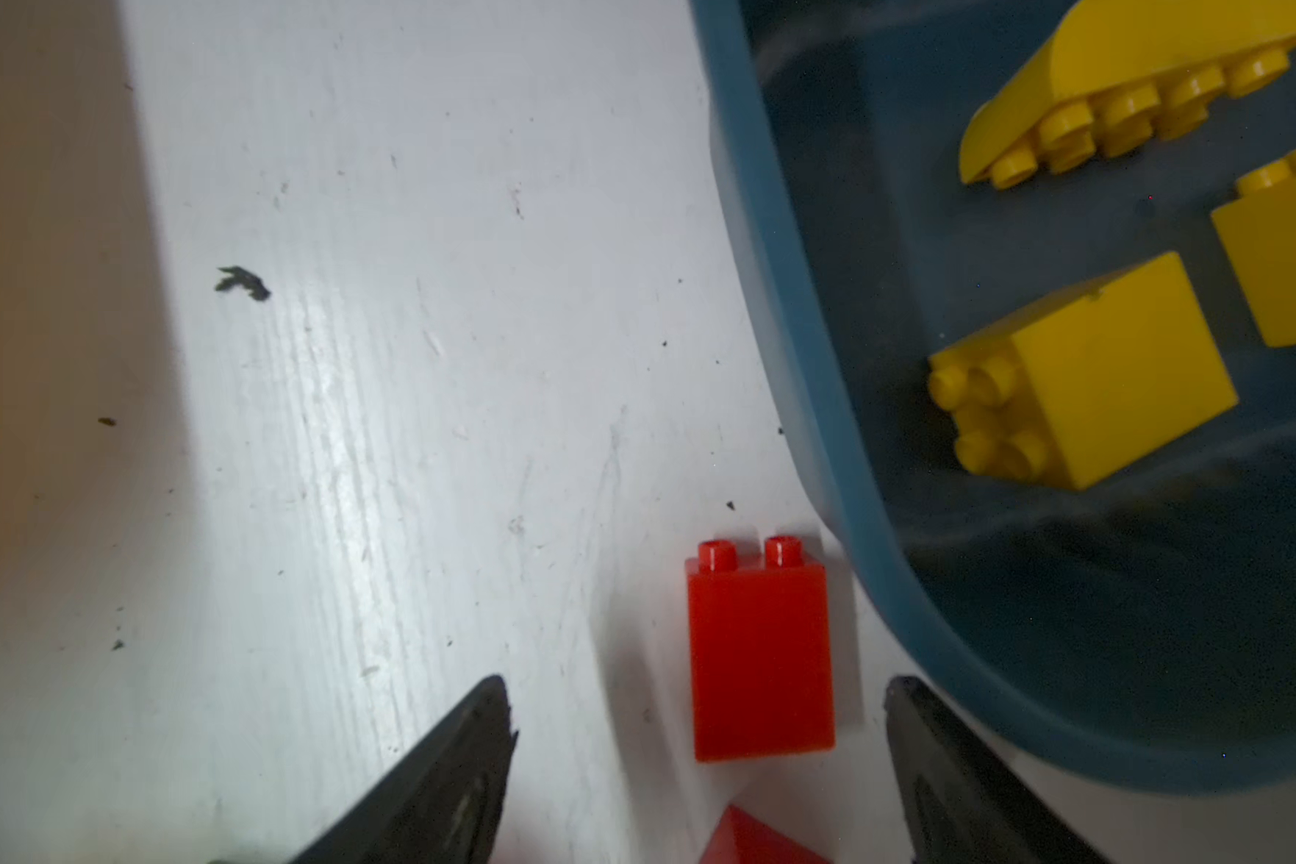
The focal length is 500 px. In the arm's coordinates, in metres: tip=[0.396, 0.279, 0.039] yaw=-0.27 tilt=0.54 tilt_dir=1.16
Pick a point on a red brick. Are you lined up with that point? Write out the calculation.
Red brick: at (761, 652)
Where the gripper would land: (681, 659)
Error right in the image ≈ 0.019 m
Error up in the image ≈ 0.001 m
Image right, in the arm's axes = (cos(yaw), sin(yaw)) = (cos(-0.27), sin(-0.27)) = (0.964, -0.267)
Image up, in the arm's axes = (-sin(yaw), cos(yaw)) = (0.267, 0.964)
Move = error right × image right + error up × image up = 0.019 × (0.964, -0.267) + 0.001 × (0.267, 0.964) = (0.019, -0.004) m
New position = tip + move = (0.396, 0.279) + (0.019, -0.004) = (0.415, 0.275) m
Length of the move = √(0.019² + (-0.004)²) = 0.019 m
Lined up (within 0.02 m)? 0.019 < 0.02, so yes
